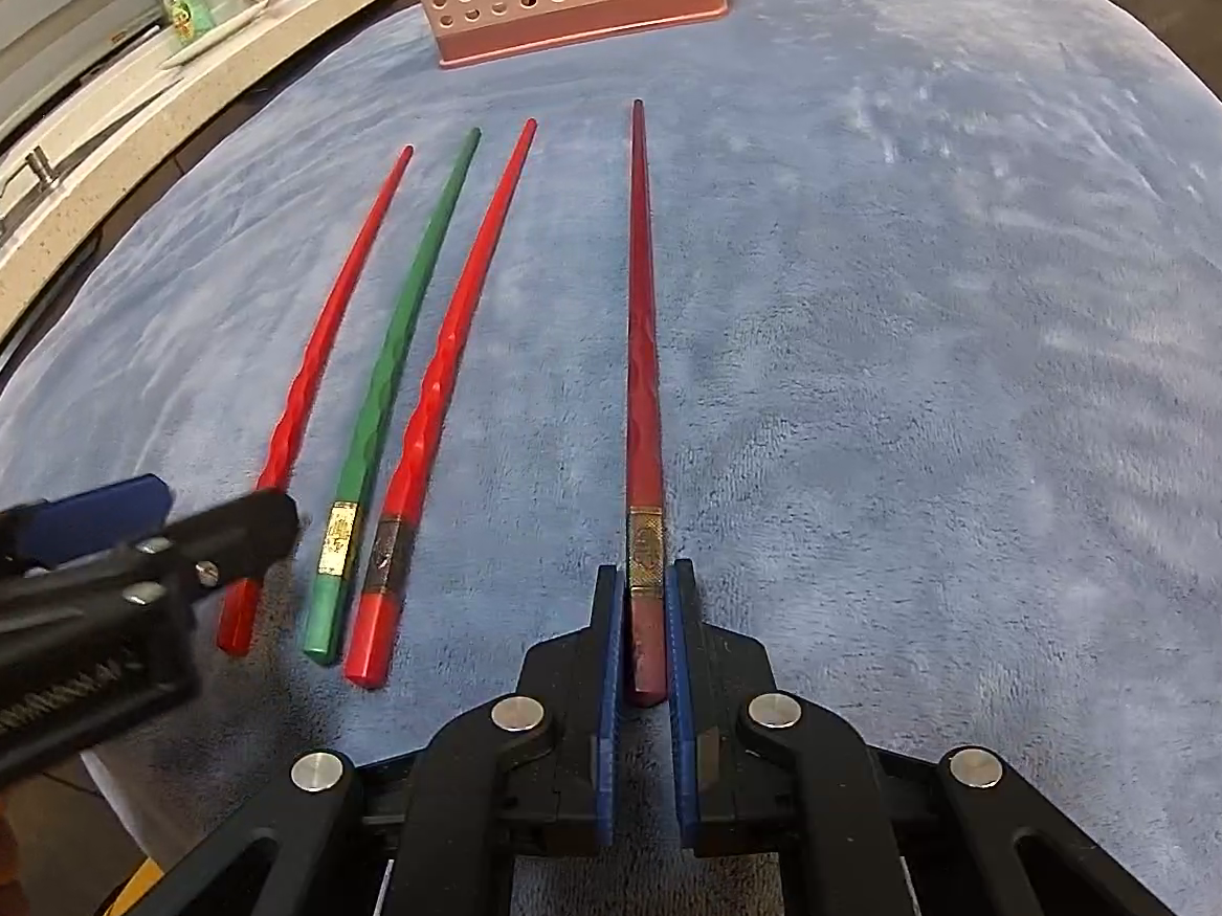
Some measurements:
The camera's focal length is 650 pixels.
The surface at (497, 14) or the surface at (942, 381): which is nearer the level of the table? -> surface at (942, 381)
